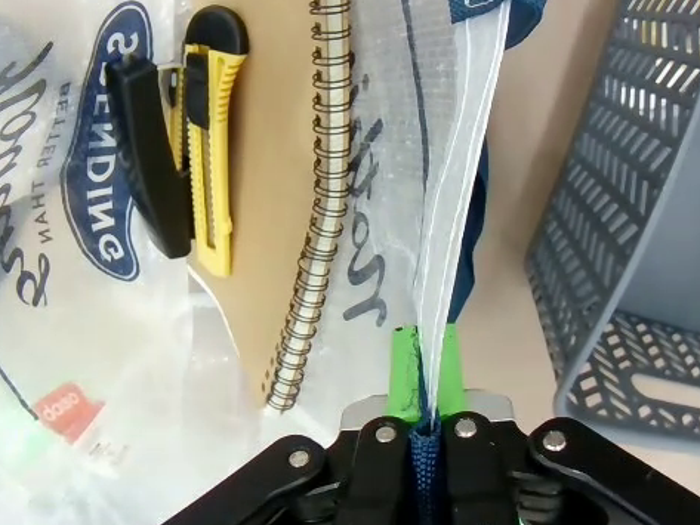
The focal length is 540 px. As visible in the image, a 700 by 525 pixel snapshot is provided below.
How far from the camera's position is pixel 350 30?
12.5 cm

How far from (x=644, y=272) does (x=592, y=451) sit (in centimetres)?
25.5

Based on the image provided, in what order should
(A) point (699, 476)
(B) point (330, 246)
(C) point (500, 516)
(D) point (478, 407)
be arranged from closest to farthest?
(C) point (500, 516), (D) point (478, 407), (B) point (330, 246), (A) point (699, 476)

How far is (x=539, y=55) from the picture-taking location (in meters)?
0.271

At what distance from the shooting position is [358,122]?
5.30 inches

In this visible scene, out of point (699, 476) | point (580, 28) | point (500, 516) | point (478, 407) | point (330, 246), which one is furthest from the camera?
point (699, 476)

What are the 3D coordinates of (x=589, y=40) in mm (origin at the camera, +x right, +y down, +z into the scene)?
(135, -122, 263)

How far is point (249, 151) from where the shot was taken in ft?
0.589

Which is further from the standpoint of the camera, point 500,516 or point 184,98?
point 184,98

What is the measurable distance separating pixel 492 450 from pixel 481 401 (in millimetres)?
22

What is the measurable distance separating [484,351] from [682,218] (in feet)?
0.511

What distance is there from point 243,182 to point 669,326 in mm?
287

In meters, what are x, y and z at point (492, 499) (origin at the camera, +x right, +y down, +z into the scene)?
(0.024, 0.039, 0.081)

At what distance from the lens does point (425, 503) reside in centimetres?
10.0

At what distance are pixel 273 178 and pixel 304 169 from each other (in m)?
0.020

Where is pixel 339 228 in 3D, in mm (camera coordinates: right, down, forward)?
(-3, -10, 154)

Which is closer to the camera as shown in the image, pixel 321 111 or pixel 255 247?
pixel 321 111

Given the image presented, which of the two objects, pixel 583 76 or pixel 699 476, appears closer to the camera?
pixel 583 76

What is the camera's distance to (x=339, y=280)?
160mm

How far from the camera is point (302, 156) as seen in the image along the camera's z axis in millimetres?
154

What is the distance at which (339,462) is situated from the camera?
0.328 feet

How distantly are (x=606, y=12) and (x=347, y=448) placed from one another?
0.891ft

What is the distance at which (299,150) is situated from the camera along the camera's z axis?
0.154 m
